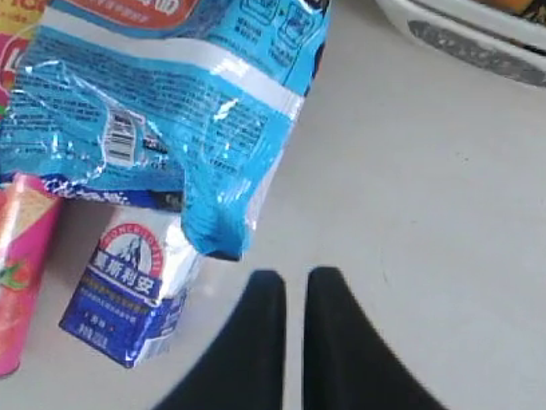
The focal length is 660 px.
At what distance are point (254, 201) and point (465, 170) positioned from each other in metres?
0.112

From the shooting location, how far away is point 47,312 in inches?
15.49

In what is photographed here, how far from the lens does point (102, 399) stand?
380 mm

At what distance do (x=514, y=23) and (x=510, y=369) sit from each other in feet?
0.604

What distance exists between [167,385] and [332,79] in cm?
18.6

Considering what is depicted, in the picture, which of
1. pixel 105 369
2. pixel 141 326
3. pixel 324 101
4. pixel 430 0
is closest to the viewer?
pixel 430 0

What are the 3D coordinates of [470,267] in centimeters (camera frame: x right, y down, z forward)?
(9.7, 3.0, 32.4)

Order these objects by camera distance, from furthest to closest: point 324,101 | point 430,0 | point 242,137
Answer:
point 324,101, point 242,137, point 430,0

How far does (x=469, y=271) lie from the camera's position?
0.324m

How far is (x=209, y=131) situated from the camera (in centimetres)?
25.8

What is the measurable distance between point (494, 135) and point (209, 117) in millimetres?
151

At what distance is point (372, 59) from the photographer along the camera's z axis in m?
0.343

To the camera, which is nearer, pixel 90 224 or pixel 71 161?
pixel 71 161

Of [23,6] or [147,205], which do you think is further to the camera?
[23,6]

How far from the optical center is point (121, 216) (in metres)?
0.327

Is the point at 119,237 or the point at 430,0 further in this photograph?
the point at 119,237

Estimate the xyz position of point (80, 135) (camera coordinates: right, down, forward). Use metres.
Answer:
(-0.084, -0.030, 0.291)

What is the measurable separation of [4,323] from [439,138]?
9.47 inches

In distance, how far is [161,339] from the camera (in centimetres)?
33.6

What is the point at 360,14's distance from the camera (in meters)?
0.346

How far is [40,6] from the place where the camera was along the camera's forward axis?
325 millimetres

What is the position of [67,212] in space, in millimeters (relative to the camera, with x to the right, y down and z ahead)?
(-119, 4, 392)
